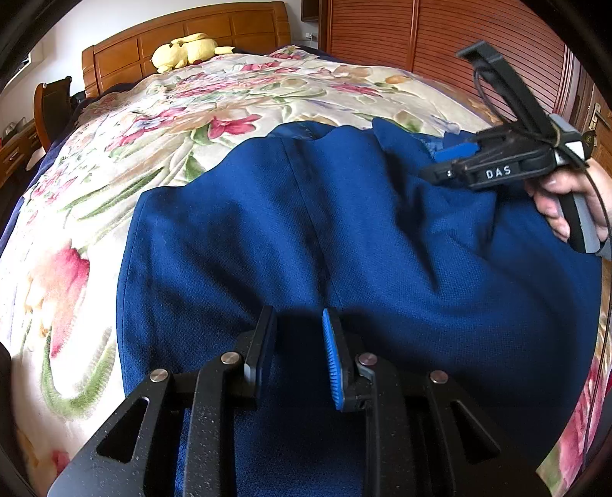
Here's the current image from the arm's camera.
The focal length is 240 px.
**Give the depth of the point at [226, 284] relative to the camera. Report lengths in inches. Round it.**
roughly 5 inches

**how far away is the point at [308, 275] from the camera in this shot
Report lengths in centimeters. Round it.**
roughly 13 centimeters

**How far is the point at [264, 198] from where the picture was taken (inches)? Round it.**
roughly 6 inches

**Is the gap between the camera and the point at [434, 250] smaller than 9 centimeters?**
no

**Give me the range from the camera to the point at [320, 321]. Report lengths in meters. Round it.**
roughly 0.12 meters

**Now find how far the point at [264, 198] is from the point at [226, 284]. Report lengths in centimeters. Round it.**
roughly 7 centimeters

